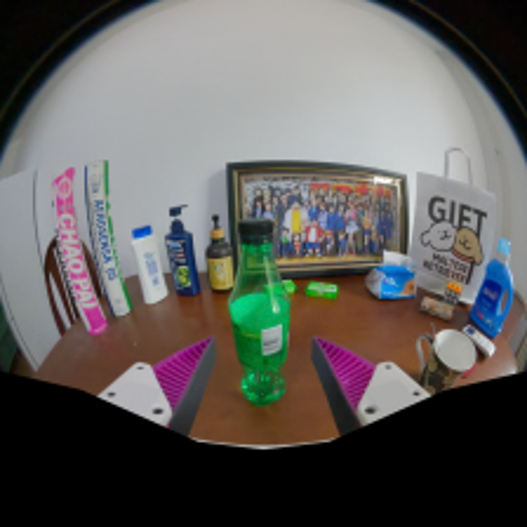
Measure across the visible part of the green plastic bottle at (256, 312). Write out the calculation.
Physical size ≈ 5.3 cm
Edge pixels: (231, 312), (288, 312)
Size in pixels = 288 - 231 = 57 px
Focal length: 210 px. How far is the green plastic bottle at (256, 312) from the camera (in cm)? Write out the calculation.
Distance from the camera = focal length · physical size / size in pixels = 210 · 5.3 / 57 = 19.5 cm
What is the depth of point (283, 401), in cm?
24.7
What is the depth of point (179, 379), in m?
0.092
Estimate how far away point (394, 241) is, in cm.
62.0
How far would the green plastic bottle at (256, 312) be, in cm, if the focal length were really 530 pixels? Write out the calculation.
Distance from the camera = focal length · physical size / size in pixels = 530 · 5.3 / 57 = 49.3 cm
